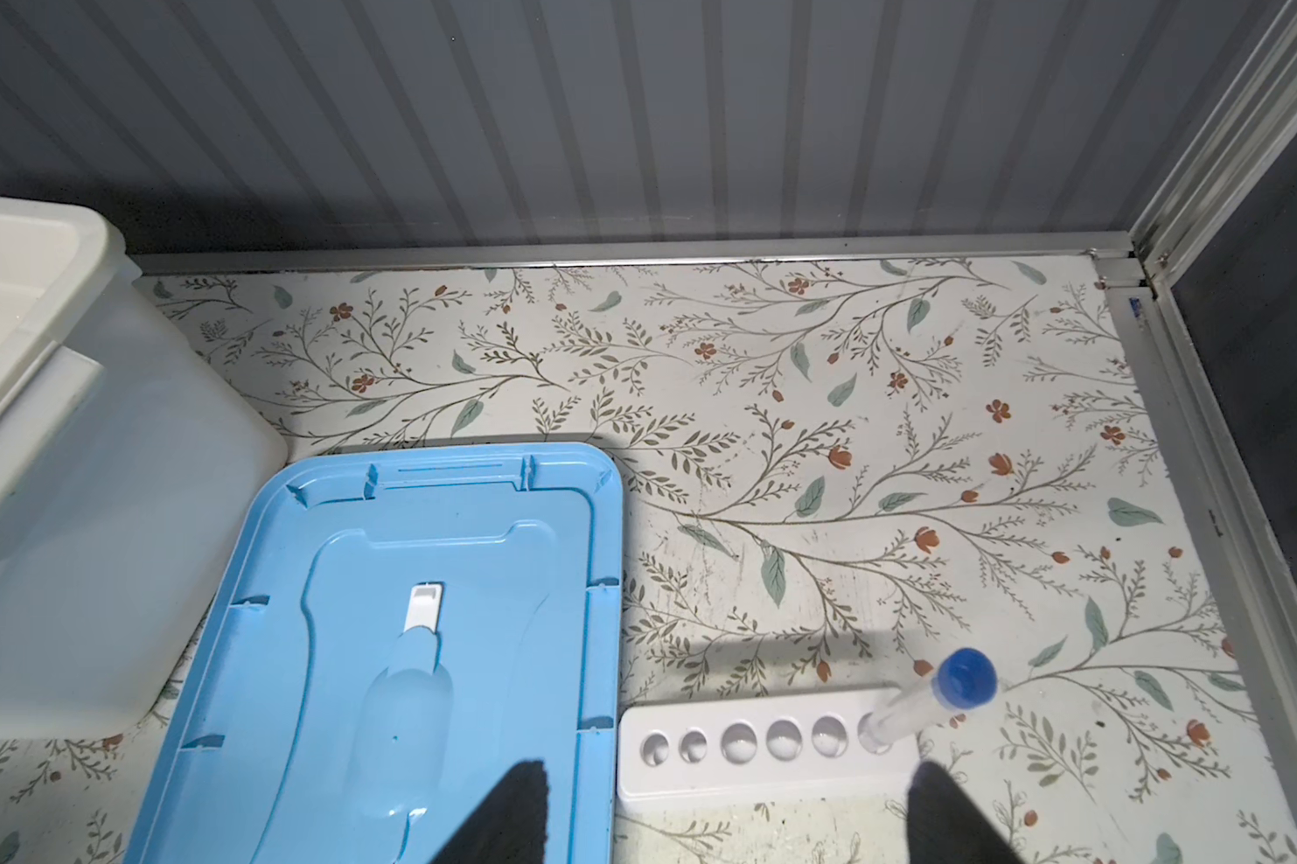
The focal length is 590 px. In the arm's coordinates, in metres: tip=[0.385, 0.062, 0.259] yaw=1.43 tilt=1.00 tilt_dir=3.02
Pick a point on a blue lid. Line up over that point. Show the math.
Blue lid: at (345, 730)
Where the gripper would land: (738, 817)
Error right in the image: about -0.219 m
Error up in the image: about 0.042 m
Image right, in the arm's axes = (cos(yaw), sin(yaw)) = (cos(1.43), sin(1.43)) = (0.140, 0.990)
Image up, in the arm's axes = (-sin(yaw), cos(yaw)) = (-0.990, 0.140)
Move = error right * image right + error up * image up = -0.219 * (0.140, 0.990) + 0.042 * (-0.990, 0.140) = (-0.072, -0.211) m
Target = tip + move = (0.385, 0.062) + (-0.072, -0.211) = (0.313, -0.149) m
Distance to move = sqrt((-0.072)^2 + (-0.211)^2) = 0.223 m
Lined up to begin with (within 0.02 m)? 0.223 >= 0.02, so no
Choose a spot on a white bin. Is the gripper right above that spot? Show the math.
White bin: at (95, 457)
Where the gripper would land: (738, 817)
Error right in the image: about -0.309 m
Error up in the image: about 0.144 m
Image right, in the arm's axes = (cos(yaw), sin(yaw)) = (cos(1.43), sin(1.43)) = (0.140, 0.990)
Image up, in the arm's axes = (-sin(yaw), cos(yaw)) = (-0.990, 0.140)
Move = error right * image right + error up * image up = -0.309 * (0.140, 0.990) + 0.144 * (-0.990, 0.140) = (-0.186, -0.286) m
Target = tip + move = (0.385, 0.062) + (-0.186, -0.286) = (0.199, -0.224) m
Distance to move = sqrt((-0.186)^2 + (-0.286)^2) = 0.341 m
Lined up (within 0.02 m)? 0.341 >= 0.02, so no
